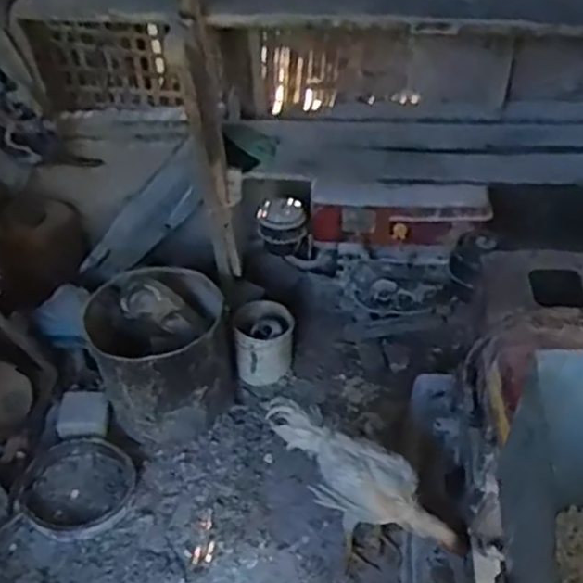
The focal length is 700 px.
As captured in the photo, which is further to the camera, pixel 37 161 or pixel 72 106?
pixel 72 106

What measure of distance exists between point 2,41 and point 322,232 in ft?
2.703

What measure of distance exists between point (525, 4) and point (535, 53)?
0.167 m

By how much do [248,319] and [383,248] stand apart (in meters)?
0.447

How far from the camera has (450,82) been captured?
1.932 meters

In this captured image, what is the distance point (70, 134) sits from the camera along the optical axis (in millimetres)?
1989

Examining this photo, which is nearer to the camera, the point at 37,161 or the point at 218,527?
the point at 218,527

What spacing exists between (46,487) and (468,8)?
1477mm

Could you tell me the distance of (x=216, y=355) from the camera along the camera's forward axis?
1.716 meters

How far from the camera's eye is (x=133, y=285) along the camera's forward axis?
5.737 ft

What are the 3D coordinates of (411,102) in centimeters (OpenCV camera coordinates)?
(31.8, -48.0, 197.1)

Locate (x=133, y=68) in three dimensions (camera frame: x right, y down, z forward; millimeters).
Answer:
(-399, -550, 1949)

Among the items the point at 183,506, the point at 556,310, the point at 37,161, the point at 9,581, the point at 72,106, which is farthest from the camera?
the point at 72,106

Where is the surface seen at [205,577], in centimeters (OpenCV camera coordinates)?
(-19.4, 64.1, 149.3)

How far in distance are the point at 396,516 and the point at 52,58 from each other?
1.415 m

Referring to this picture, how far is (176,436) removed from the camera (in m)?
1.761

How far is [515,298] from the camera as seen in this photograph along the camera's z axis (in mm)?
1166

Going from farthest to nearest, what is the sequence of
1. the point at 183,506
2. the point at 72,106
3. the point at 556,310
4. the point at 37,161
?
the point at 72,106 > the point at 37,161 > the point at 183,506 > the point at 556,310

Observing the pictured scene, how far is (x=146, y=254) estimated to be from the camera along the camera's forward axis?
2.145 meters

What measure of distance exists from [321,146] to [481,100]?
0.456 meters

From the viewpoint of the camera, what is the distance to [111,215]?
2075 mm

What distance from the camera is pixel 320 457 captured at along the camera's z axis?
140.6 centimetres

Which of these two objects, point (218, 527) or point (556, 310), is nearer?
point (556, 310)
